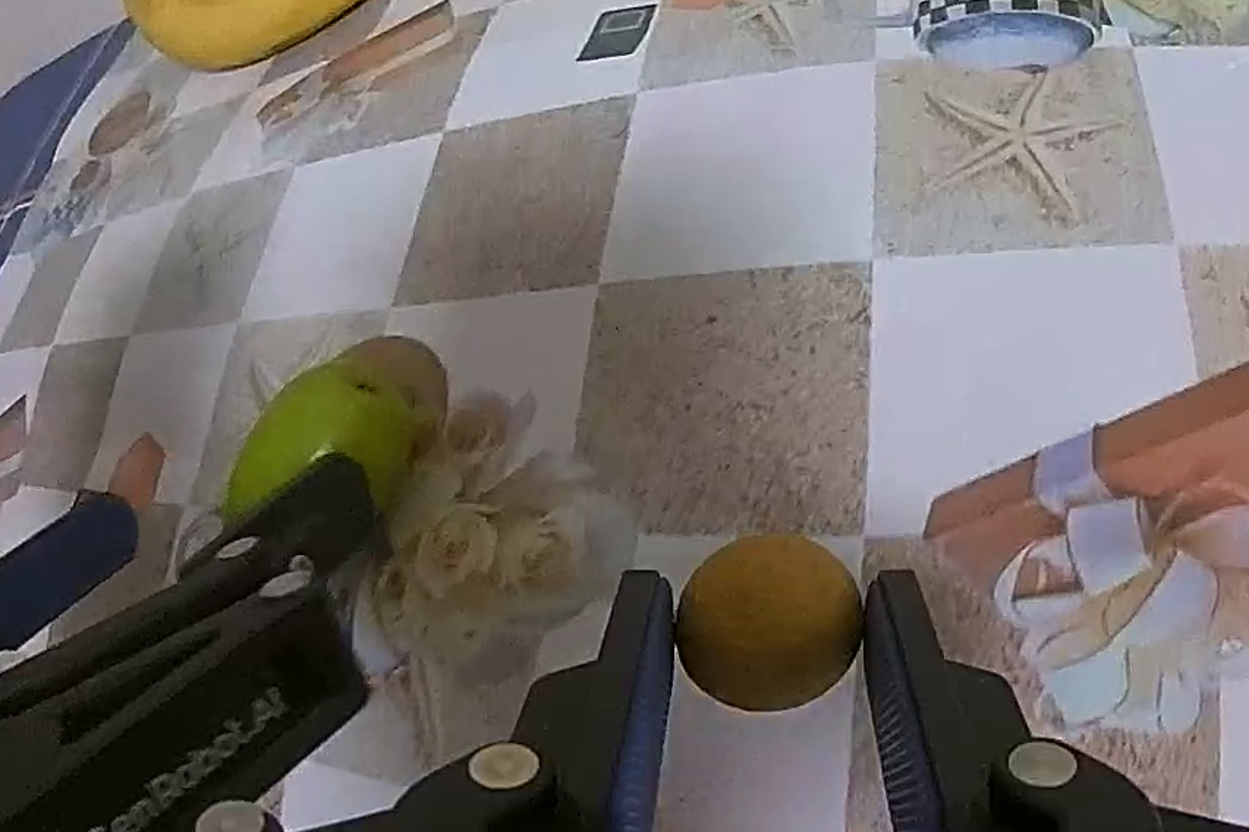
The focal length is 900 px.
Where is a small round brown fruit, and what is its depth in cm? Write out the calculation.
Pixel: (773, 621)
Endpoints: (768, 533), (768, 712)
Size in the image = 712 - 533 = 179 px
Actual size ≈ 2.5 cm
Distance from the camera = focal length × actual size / size in the image = 900 × 2.5 / 179 = 12.6 cm
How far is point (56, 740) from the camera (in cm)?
7.9
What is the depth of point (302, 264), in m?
0.256
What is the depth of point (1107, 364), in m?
0.169
